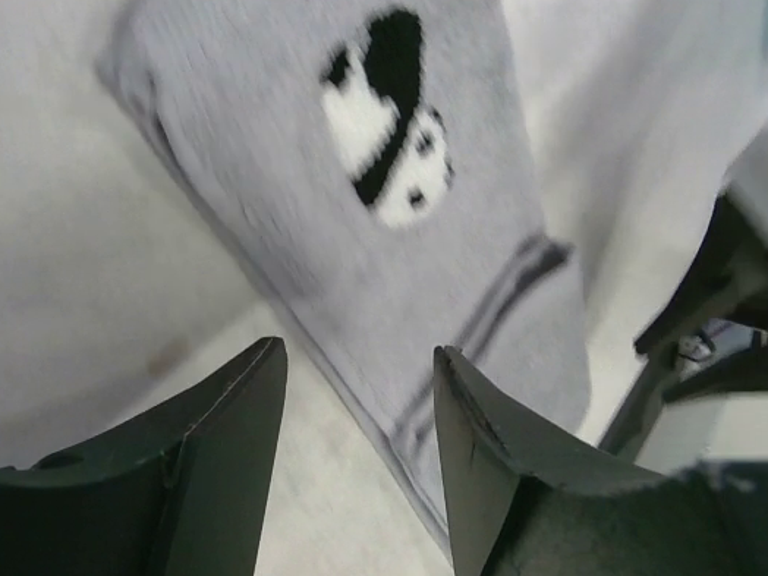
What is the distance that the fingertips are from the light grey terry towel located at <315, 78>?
7.8cm

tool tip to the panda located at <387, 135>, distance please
7.8cm

